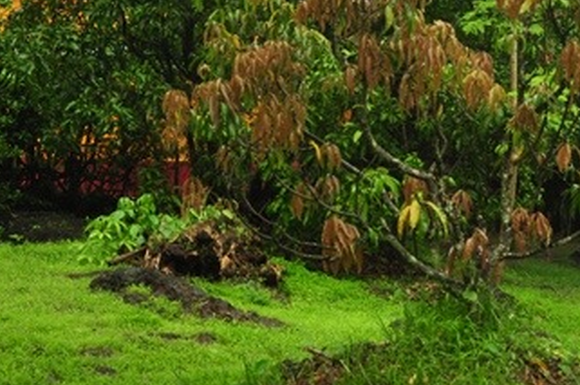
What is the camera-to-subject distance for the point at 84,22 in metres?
13.6

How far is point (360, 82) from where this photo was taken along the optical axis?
640 centimetres

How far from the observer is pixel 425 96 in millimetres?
6260

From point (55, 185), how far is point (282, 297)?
4524mm

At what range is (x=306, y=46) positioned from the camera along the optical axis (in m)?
6.20

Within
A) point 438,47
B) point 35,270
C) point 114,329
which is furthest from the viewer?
point 35,270

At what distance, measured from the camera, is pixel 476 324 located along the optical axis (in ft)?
21.8

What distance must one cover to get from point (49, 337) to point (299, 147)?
8.04 ft

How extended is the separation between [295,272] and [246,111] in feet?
18.6

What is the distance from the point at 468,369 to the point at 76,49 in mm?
7977

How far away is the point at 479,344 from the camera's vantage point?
6.49m

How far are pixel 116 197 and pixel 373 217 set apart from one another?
281 inches

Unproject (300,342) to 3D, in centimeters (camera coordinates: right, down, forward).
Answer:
(8, 101, 831)

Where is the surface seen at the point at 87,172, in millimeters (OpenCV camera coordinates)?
(-2277, -234, 14087)

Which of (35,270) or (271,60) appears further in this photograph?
(35,270)

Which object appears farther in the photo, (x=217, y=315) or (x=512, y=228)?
(x=217, y=315)

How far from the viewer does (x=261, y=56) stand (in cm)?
592

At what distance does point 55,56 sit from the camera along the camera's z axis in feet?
43.1

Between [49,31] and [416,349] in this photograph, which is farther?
[49,31]

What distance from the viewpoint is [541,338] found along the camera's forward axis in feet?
23.7

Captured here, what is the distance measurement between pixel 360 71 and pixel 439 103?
0.71 m

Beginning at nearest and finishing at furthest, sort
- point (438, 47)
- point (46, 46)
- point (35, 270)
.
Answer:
point (438, 47) < point (35, 270) < point (46, 46)

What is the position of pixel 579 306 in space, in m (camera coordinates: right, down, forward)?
(2.75, 1.09, 11.46)
